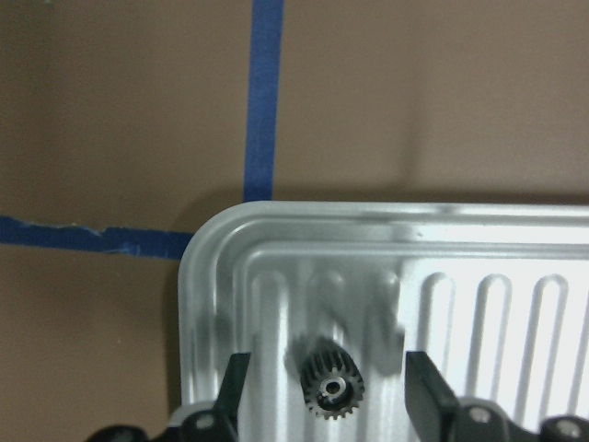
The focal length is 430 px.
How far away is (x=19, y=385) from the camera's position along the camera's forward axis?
16.2 centimetres

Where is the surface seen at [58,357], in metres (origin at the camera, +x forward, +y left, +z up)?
(0.160, 0.089, -0.051)

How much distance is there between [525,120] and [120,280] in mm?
152

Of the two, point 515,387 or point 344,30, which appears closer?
point 344,30

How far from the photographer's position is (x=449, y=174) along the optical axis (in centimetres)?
14.9

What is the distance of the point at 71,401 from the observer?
164mm

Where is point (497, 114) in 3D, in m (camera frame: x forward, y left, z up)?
(0.145, -0.068, 0.036)

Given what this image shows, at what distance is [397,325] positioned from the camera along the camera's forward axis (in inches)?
6.17

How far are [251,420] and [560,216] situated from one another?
134mm

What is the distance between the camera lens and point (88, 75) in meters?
0.141

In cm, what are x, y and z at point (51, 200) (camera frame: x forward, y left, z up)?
(14.8, 8.5, 0.7)

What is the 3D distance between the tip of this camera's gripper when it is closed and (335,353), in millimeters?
12

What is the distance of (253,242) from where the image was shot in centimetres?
14.9

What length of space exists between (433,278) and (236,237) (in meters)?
0.071

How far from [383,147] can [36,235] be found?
12.5 cm

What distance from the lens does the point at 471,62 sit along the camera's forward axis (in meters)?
0.141

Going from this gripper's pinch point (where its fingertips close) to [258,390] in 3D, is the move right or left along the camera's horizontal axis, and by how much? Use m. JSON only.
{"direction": "left", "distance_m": 0.026}

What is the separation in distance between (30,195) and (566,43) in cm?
18.8

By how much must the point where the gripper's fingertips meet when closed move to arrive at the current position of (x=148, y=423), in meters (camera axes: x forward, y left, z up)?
(0.006, 0.069, -0.021)

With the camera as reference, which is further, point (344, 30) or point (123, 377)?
point (123, 377)

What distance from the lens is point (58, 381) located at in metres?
0.162

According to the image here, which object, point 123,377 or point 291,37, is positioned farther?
point 123,377

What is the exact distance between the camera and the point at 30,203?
14.9cm

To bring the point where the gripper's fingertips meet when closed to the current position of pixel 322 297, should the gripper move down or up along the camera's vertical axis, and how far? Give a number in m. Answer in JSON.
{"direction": "up", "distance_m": 0.030}

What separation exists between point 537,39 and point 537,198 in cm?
5.3
